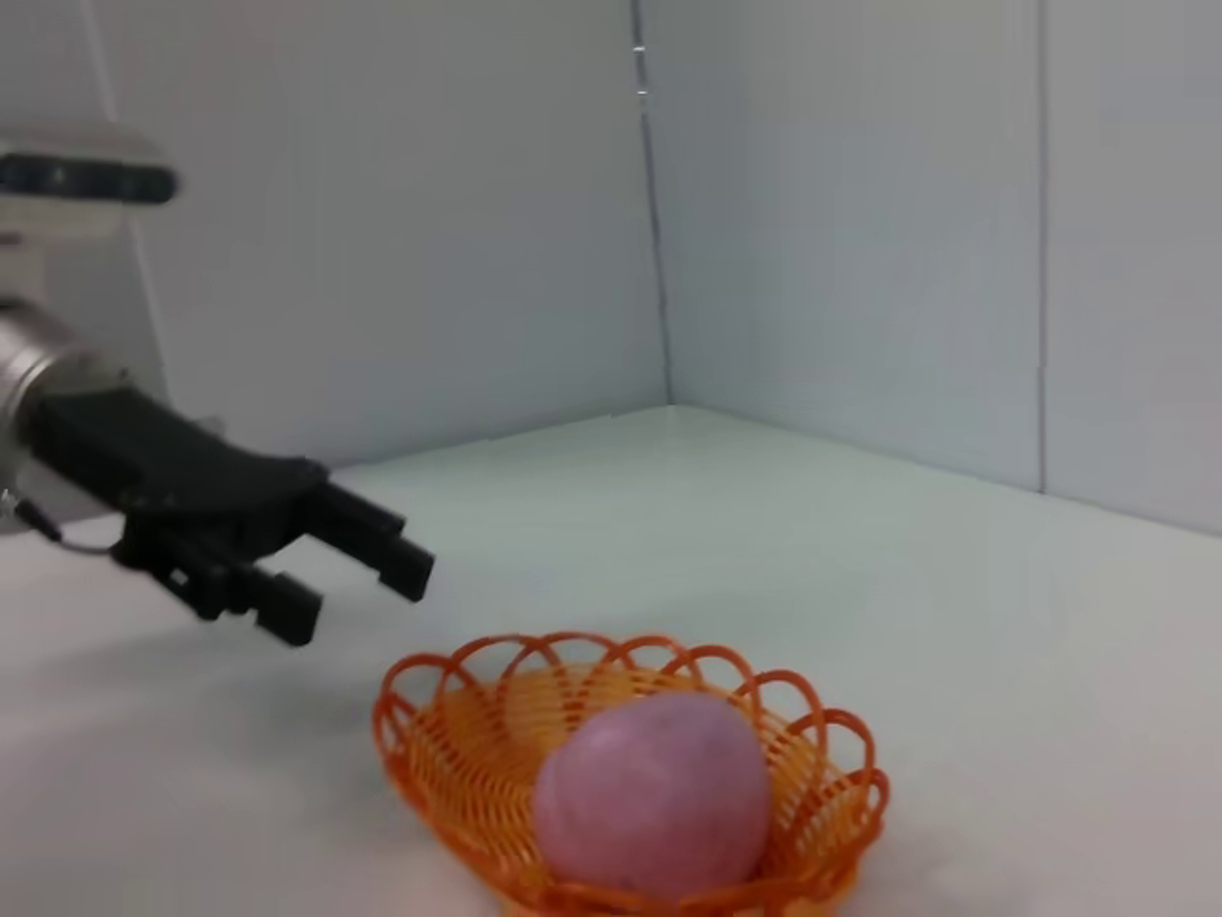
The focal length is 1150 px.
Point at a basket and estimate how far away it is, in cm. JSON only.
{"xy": [464, 749], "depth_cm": 37.6}
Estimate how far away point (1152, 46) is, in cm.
54.7
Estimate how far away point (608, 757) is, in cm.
29.5
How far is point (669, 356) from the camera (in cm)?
98.8
